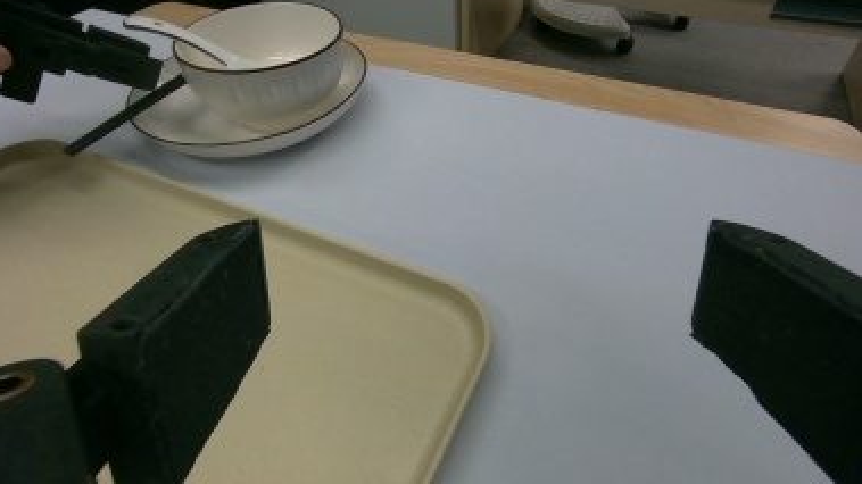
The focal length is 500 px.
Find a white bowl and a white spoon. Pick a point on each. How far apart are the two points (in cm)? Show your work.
White bowl: at (280, 35), depth ≈ 38.4 cm
White spoon: at (144, 23), depth ≈ 32.8 cm
Offset in the image plane ≈ 7.5 cm
Depth offset = 38.4 - 32.8 = 5.6 cm
Straight-line distance = sqrt(offset in the image plane^2 + depth offset^2) = sqrt(7.5^2 + 5.6^2) = 9.4 cm
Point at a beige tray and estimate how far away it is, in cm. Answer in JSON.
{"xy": [344, 412], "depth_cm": 21.3}
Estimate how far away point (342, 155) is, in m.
0.353
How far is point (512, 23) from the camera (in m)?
1.890
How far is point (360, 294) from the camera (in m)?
0.258
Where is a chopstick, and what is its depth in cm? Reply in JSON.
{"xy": [169, 87], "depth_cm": 36.4}
